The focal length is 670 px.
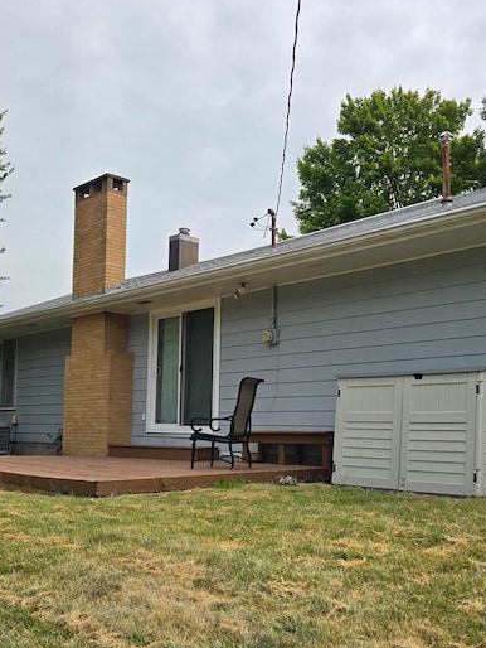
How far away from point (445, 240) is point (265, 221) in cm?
557

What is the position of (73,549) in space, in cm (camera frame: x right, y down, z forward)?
(-83, 110, 321)

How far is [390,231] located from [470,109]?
20056 millimetres

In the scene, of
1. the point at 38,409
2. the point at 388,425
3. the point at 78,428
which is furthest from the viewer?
the point at 38,409

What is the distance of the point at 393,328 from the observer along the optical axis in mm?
6905

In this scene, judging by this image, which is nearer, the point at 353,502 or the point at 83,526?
the point at 83,526

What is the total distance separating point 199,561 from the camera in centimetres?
294

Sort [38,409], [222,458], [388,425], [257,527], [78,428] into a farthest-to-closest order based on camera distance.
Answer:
[38,409] → [78,428] → [222,458] → [388,425] → [257,527]

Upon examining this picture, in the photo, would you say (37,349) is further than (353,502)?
Yes

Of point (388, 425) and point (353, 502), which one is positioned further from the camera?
point (388, 425)

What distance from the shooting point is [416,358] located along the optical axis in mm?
6656

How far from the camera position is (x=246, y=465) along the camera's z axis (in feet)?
24.4

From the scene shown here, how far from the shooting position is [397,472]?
5.64m

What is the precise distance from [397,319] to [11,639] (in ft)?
18.1

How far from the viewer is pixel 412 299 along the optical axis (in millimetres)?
6767

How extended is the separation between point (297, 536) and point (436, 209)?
5094mm

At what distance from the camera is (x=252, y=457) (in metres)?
8.24

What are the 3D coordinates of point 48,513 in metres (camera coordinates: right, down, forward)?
(-1.27, 1.24, 4.34)

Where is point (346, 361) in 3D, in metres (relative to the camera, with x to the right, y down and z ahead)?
(1.13, 0.41, 7.29)

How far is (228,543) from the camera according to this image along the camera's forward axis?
334 centimetres

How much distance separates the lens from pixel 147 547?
3.25 m

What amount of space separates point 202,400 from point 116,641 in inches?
279

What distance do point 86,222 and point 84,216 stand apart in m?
0.11
